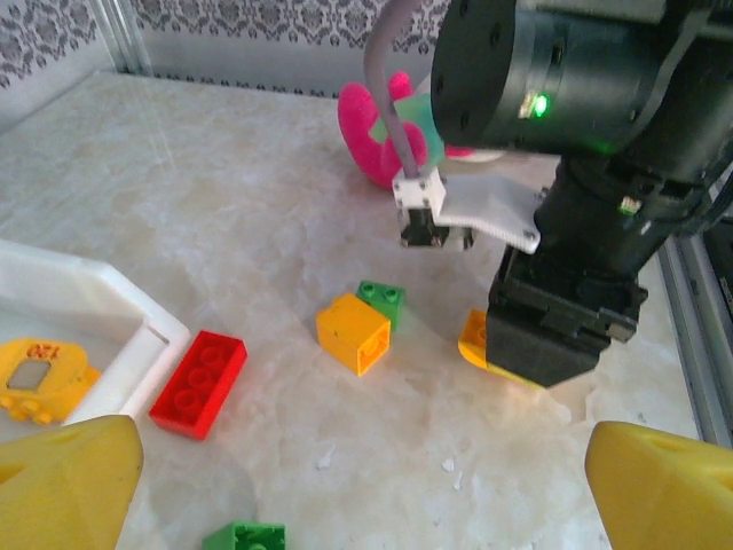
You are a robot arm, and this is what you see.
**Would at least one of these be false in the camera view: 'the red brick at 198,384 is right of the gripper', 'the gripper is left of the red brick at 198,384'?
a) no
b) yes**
b

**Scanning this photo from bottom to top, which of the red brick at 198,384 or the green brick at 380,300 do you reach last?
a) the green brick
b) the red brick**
a

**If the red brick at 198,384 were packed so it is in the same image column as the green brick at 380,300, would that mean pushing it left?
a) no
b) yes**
a

